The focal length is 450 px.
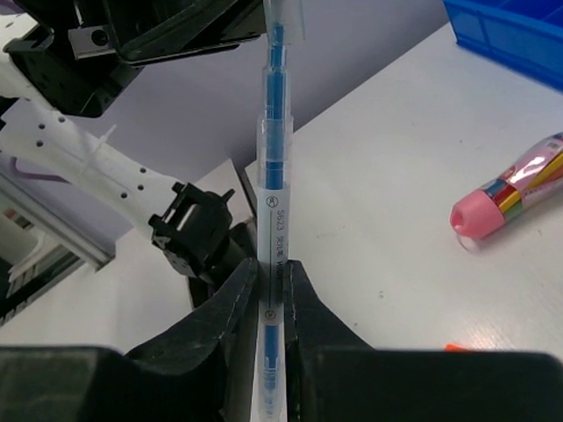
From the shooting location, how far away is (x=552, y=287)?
370mm

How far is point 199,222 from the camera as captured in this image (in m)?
0.493

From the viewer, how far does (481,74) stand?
60.1cm

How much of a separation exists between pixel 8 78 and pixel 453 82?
53.6 centimetres

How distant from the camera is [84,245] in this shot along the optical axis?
80.3 cm

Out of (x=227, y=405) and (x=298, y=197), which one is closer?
(x=227, y=405)

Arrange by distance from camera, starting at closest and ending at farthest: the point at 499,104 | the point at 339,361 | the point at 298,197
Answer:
the point at 339,361 < the point at 499,104 < the point at 298,197

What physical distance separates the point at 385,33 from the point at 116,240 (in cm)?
61.8

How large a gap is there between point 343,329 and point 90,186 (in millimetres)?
453

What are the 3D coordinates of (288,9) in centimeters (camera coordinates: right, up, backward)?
(0.2, 5.3, -11.8)

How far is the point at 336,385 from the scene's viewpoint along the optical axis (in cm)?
3.2

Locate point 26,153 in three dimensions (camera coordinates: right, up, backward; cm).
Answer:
(-26.6, 6.0, -47.0)

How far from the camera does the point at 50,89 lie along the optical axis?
306 millimetres

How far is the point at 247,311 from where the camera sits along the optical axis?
0.098 meters

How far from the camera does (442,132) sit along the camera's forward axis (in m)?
0.570

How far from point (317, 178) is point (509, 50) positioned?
29.8 cm

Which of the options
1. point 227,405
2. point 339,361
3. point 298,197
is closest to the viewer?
point 339,361

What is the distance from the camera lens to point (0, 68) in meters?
0.334

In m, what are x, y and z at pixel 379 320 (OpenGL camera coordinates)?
(0.097, -0.109, -0.442)

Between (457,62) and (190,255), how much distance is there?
1.547 feet

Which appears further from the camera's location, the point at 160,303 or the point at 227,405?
the point at 160,303

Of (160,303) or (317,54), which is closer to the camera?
(160,303)

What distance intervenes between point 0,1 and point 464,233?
64.3 centimetres
